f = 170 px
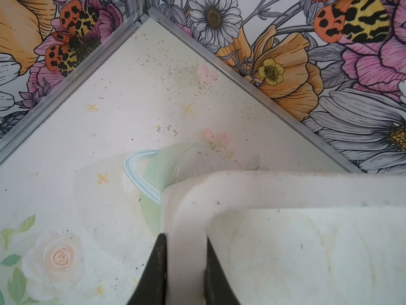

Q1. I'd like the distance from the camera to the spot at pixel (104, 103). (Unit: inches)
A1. 13 inches

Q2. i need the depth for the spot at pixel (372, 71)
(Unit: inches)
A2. 11 inches

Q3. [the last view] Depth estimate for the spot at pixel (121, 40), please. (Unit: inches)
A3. 14 inches

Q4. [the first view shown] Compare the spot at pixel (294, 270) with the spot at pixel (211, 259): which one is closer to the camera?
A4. The spot at pixel (211, 259)

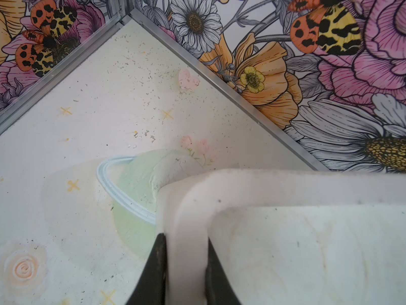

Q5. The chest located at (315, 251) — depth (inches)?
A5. 5 inches

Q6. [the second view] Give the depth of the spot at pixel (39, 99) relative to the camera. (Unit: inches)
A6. 12 inches

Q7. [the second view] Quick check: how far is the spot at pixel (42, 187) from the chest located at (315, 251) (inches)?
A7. 15 inches

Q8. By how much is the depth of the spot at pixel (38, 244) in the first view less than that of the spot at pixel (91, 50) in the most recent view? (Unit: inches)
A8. 3 inches

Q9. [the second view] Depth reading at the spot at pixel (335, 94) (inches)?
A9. 12 inches

